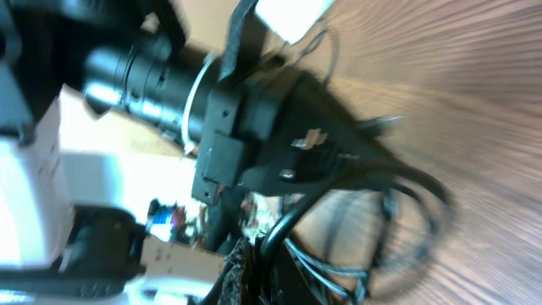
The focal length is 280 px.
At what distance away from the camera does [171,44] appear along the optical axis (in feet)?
0.47

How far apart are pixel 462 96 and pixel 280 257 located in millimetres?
306

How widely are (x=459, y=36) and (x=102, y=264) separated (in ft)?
1.51

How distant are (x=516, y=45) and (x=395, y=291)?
301mm

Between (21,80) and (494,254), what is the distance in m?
0.37

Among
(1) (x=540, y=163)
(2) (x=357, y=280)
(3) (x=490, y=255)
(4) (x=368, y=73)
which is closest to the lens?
(1) (x=540, y=163)

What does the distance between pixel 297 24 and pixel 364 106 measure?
363 mm

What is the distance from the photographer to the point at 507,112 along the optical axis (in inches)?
9.74

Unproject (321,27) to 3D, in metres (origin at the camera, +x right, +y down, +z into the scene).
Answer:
(0.119, -0.279, 0.619)

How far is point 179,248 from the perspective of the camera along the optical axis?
38.0cm

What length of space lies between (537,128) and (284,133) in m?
0.23

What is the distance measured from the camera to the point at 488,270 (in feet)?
0.82

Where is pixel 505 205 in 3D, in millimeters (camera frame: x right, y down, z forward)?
(210, 48, 242)

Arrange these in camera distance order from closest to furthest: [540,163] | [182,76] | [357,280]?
1. [182,76]
2. [540,163]
3. [357,280]

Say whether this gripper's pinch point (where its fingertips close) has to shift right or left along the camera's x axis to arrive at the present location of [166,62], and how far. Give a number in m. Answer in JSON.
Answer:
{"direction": "left", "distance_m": 0.053}

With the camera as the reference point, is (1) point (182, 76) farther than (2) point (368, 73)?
No

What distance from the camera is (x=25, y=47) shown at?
0.425 ft

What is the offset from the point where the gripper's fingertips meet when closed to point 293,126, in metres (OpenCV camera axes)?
(0.012, -0.047, 0.040)

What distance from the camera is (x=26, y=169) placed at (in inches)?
7.34

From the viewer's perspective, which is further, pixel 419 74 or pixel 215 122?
pixel 419 74

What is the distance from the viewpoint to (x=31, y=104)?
14.0 cm

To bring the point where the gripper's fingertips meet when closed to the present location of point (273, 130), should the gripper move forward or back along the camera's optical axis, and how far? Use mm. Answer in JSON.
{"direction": "forward", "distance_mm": 32}

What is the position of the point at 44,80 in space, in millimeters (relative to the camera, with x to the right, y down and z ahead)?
(-120, -38, 146)

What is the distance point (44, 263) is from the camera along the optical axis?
0.27 m

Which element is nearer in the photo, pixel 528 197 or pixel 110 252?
pixel 528 197

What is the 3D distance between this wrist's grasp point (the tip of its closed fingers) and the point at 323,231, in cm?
45.9

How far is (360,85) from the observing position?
1.507 feet
